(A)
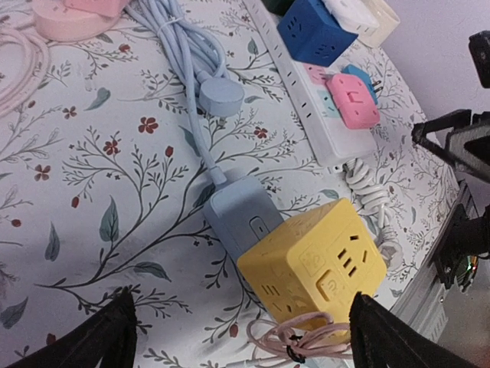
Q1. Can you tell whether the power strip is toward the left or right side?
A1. right

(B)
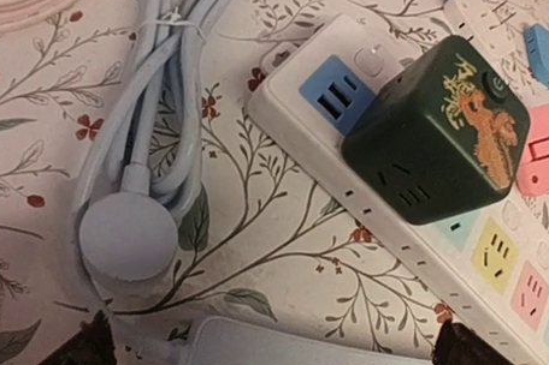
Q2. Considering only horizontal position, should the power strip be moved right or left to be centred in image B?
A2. left

